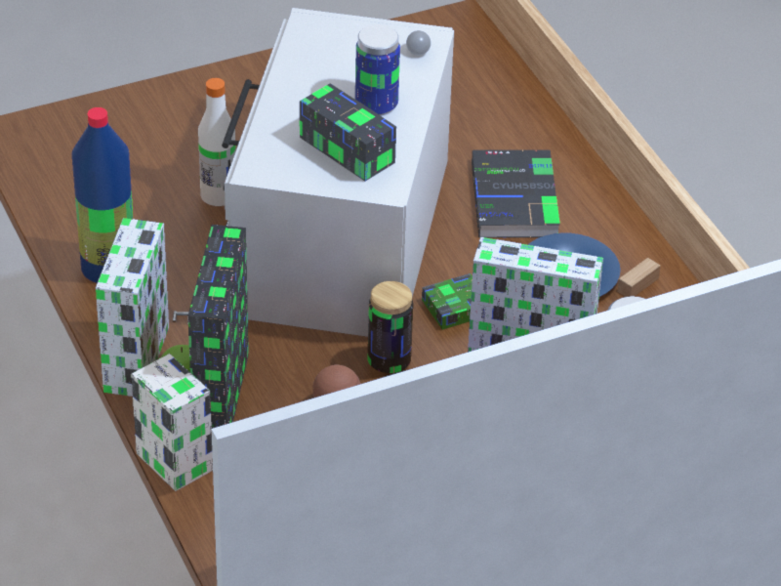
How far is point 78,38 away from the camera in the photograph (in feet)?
19.478

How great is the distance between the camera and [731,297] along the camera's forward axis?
3354 mm

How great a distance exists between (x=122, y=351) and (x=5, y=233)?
181.2 centimetres

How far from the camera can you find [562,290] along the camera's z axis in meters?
3.559

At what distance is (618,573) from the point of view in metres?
3.662

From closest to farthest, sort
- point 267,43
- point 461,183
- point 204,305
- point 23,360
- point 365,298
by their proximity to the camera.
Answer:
point 204,305
point 365,298
point 461,183
point 23,360
point 267,43

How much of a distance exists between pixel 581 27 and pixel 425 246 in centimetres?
214.5

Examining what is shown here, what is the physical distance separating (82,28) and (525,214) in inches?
88.03

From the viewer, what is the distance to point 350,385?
3.667 m

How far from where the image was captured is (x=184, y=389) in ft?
11.501

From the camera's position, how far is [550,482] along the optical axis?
3.449 m

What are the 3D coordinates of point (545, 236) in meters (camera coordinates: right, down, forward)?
(0.251, -0.091, 3.996)

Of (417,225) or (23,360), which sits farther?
(23,360)

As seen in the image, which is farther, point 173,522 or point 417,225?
point 417,225

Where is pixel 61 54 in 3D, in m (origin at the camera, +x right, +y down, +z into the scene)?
(-0.787, -0.572, 5.890)

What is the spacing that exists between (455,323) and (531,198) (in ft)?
1.014

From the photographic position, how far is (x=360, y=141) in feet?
11.953

